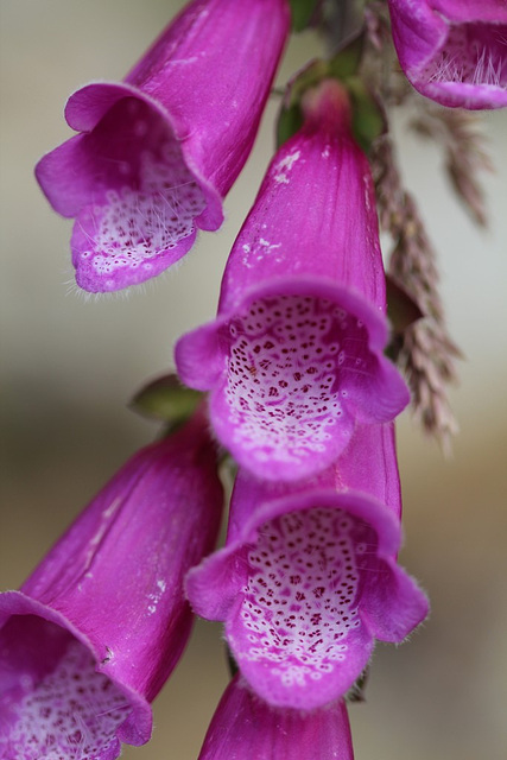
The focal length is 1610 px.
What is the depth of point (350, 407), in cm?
17.1
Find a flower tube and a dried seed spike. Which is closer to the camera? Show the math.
Flower tube: pixel (300, 309), depth ≈ 17.5 cm
Dried seed spike: pixel (422, 285), depth ≈ 20.6 cm
Depths: 17.5 < 20.6
Closer: flower tube
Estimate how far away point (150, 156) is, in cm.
19.0
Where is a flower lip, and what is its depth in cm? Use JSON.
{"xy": [308, 593], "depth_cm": 17.5}
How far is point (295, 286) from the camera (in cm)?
16.4
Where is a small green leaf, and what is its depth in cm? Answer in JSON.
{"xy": [166, 400], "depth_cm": 21.3}
